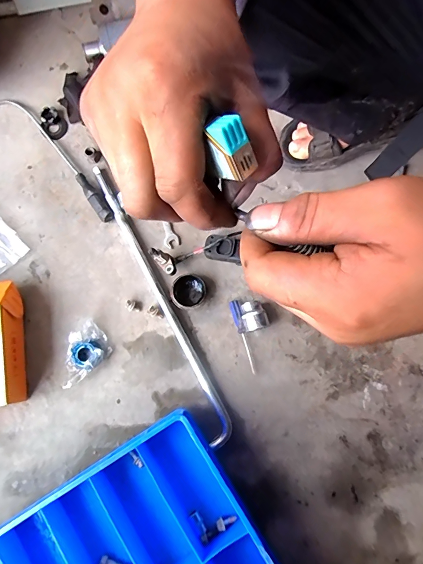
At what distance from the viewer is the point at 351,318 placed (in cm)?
14.9

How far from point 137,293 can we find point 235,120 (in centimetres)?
46.4

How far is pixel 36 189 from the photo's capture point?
2.047ft

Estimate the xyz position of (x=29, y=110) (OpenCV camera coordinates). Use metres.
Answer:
(-0.332, -0.313, 0.654)

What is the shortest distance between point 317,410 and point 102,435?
1.091 ft

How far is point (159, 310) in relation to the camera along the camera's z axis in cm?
57.9

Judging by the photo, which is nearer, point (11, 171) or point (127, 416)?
point (127, 416)

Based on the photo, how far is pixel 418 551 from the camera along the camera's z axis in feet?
1.698

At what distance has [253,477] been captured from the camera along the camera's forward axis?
52.9cm

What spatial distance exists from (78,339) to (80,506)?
23.5 cm

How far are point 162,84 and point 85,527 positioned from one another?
0.576 metres

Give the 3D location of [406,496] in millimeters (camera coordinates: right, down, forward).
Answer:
(287, 316, 529)

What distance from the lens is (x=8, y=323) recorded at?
1.755 feet

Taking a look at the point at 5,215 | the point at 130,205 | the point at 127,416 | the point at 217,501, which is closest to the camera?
the point at 130,205

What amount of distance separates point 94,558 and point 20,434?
0.666 feet

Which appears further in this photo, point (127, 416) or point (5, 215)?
point (5, 215)

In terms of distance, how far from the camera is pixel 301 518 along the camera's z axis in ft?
1.709

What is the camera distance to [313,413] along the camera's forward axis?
556 millimetres

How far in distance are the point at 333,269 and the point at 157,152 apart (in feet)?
0.303

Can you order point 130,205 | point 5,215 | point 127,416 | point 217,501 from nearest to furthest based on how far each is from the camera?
point 130,205
point 217,501
point 127,416
point 5,215

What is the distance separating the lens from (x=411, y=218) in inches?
5.57

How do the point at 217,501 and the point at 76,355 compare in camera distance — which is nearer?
the point at 217,501

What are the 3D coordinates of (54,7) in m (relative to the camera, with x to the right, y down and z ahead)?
(-0.299, -0.523, 0.683)
